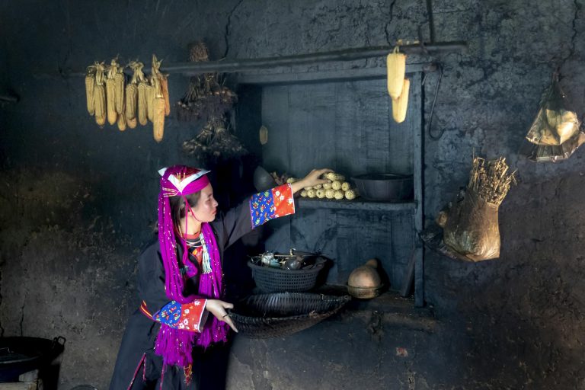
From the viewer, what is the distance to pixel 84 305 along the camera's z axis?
4895 mm

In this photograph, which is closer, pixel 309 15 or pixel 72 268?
pixel 309 15

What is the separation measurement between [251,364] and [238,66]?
234 cm

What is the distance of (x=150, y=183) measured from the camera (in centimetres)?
451

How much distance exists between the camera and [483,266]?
11.3ft

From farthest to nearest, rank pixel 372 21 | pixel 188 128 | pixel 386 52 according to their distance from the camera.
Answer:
pixel 188 128 > pixel 372 21 > pixel 386 52

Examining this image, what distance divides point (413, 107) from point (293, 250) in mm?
1503

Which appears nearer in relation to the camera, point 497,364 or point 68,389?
point 497,364

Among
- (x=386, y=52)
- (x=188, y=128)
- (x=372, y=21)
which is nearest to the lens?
(x=386, y=52)

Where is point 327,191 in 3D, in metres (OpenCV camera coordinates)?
(0.26, -0.03, 3.90)

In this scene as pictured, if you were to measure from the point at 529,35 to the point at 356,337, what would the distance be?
2.32 meters

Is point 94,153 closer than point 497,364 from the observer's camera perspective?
No

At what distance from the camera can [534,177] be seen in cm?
324

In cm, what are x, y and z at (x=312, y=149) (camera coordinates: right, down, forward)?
(17, -37, 433)

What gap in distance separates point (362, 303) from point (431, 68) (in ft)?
5.68

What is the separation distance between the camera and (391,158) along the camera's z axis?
4047 millimetres

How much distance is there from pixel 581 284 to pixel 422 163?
3.96 feet

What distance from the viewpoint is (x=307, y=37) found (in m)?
3.84

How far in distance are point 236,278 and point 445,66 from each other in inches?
93.1

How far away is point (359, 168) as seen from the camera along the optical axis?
4.17 metres

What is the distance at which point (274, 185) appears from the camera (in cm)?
420

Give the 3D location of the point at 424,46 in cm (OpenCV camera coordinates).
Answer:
(70, -78, 279)

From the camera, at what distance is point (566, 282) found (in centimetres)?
323
